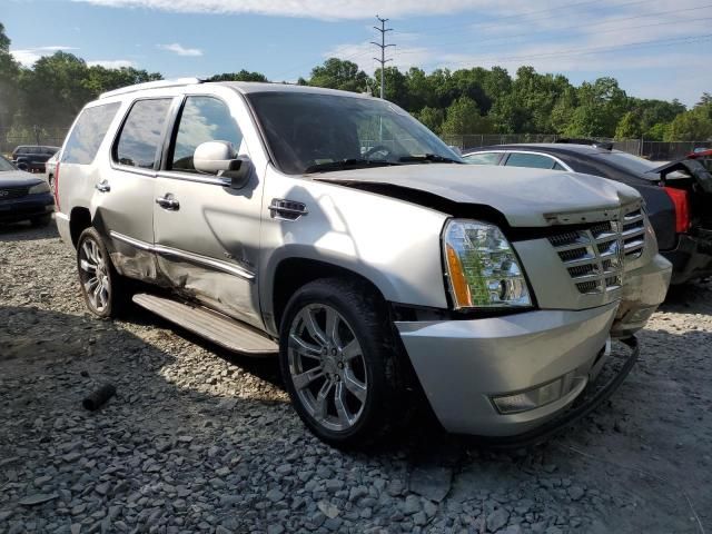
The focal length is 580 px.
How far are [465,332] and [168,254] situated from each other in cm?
243

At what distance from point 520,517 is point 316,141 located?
2.30 m

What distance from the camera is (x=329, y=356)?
294 centimetres

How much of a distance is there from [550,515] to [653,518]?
0.44m

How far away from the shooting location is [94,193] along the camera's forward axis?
192 inches

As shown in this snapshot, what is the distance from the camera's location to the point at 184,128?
4.02m

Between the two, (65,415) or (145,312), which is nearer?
(65,415)

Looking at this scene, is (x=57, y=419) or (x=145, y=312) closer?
(x=57, y=419)

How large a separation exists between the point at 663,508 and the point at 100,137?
4.82 m

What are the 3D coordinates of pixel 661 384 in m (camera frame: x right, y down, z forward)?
(2.04, 0.79, 3.90)

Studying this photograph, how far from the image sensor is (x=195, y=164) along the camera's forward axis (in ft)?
10.8

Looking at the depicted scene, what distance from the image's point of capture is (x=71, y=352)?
4359mm

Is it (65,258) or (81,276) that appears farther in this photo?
(65,258)

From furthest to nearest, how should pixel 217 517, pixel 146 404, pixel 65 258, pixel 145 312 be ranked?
pixel 65 258 > pixel 145 312 > pixel 146 404 > pixel 217 517

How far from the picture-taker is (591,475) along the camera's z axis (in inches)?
110

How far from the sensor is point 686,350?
452cm

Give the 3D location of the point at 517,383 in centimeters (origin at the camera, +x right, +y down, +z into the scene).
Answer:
(66, 47, 237)

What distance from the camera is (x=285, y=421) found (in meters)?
3.32

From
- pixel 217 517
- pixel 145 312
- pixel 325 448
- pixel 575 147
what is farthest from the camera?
pixel 575 147

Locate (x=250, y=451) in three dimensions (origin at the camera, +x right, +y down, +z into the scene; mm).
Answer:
(-544, 952, 3014)

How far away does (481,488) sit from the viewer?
2695mm

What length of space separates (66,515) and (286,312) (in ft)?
4.36

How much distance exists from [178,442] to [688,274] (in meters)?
4.59
